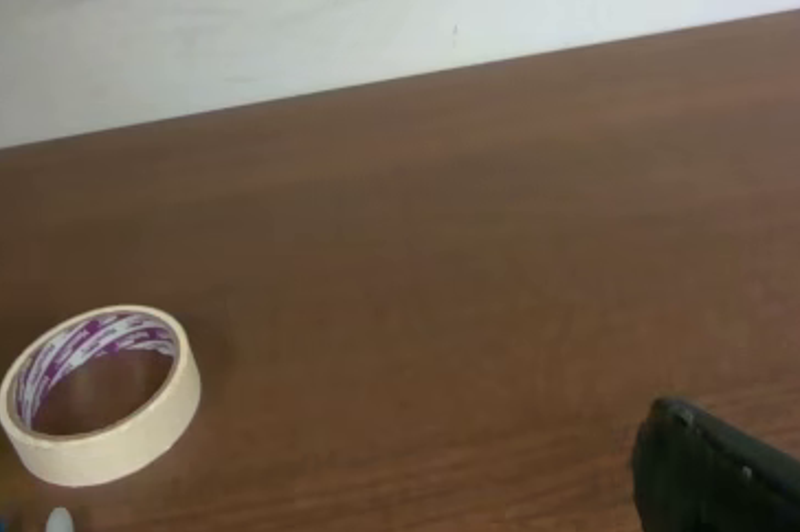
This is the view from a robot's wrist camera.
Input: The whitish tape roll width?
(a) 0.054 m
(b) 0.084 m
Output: b
